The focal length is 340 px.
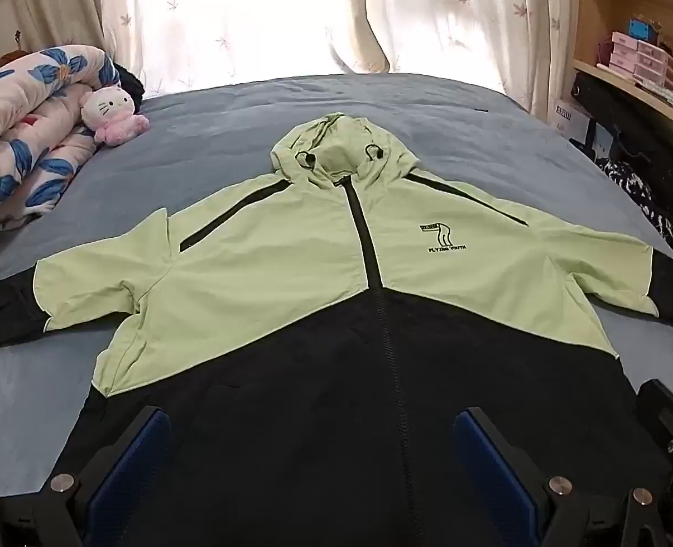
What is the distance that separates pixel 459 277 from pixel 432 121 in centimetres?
55.8

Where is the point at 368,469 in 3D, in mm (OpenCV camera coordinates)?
(25, 138, 217)

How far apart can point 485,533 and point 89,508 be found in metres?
0.241

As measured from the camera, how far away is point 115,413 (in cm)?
24.0

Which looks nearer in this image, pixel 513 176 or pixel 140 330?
pixel 140 330

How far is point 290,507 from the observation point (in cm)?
19.4

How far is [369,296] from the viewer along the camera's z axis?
1.160 feet

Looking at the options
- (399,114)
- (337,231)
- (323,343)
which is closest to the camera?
(323,343)

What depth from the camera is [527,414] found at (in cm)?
24.6

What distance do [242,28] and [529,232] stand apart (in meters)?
1.212

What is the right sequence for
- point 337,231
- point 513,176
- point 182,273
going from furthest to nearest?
point 513,176, point 337,231, point 182,273

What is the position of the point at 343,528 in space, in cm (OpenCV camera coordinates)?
(0.8, 16.7, 18.3)

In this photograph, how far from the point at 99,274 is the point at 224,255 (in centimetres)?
18.6

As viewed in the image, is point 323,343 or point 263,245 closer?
point 323,343

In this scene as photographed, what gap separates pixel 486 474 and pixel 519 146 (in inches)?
32.16

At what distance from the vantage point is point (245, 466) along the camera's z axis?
0.216 meters

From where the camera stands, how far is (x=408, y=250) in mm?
410

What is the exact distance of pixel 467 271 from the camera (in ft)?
1.245

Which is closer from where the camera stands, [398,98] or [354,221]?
[354,221]

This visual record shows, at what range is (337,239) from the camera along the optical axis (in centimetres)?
42.3

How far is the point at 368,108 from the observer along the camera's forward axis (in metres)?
0.820

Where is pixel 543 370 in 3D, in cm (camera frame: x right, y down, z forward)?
(20.0, 8.6, 27.9)

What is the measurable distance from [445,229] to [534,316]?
168mm
